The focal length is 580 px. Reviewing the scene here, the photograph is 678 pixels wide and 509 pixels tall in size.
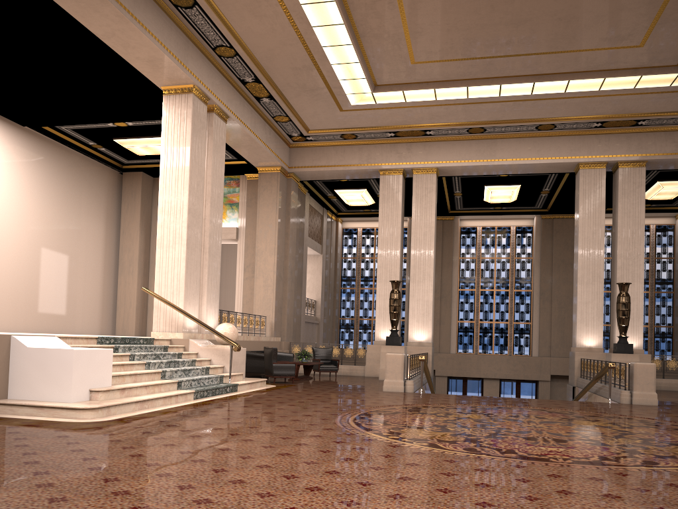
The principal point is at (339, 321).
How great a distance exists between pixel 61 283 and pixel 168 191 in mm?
6383

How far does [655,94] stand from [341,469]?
46.0 ft

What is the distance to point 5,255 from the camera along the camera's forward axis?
14770 millimetres

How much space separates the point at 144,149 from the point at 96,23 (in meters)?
6.74

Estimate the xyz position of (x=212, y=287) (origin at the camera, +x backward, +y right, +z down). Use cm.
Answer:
(-1355, -295, -78)

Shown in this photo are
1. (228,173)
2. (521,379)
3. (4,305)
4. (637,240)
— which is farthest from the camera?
(521,379)

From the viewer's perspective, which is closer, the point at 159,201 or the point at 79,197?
the point at 159,201

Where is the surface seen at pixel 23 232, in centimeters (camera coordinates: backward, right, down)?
(-1534, -830, -233)

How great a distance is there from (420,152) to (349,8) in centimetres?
677

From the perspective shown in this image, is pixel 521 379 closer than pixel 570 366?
No

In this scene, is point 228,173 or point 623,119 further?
point 228,173

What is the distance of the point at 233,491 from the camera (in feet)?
12.7

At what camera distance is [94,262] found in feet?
59.8

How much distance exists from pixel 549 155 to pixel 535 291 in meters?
7.69

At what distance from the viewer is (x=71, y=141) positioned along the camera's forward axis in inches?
655

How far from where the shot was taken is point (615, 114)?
15.5 m

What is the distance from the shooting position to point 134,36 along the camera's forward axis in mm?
10456

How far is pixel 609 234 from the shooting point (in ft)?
76.5

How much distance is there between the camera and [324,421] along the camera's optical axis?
7.37m

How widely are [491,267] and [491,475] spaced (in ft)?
67.7

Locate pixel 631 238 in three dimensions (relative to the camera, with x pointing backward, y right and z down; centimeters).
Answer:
(-1632, 819, -233)

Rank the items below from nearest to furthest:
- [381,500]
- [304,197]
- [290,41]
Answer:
1. [381,500]
2. [290,41]
3. [304,197]

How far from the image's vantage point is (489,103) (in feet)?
49.5
